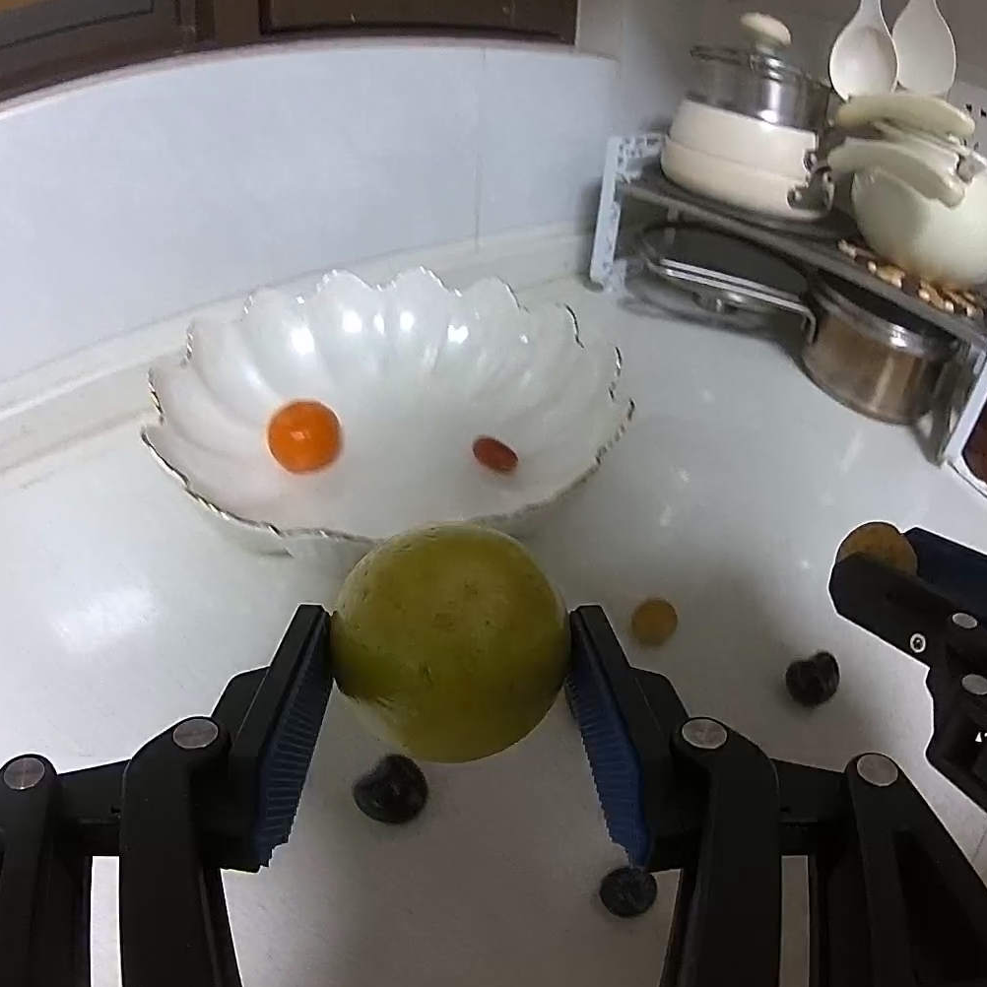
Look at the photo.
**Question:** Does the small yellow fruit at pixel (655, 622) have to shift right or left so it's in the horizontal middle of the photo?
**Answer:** left

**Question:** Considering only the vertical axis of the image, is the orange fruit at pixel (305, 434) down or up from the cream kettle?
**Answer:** down

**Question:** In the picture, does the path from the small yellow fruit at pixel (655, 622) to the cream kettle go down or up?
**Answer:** up

